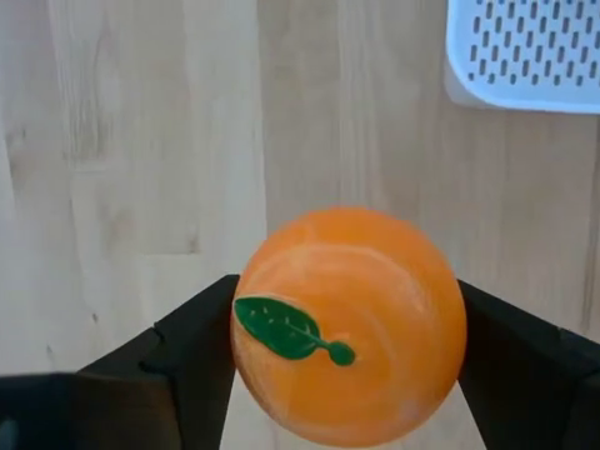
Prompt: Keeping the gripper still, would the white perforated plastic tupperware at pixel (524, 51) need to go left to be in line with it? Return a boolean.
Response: True

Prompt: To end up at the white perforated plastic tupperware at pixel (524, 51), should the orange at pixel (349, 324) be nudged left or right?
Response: Right

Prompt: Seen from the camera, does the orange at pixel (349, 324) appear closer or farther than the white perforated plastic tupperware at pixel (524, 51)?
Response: Closer

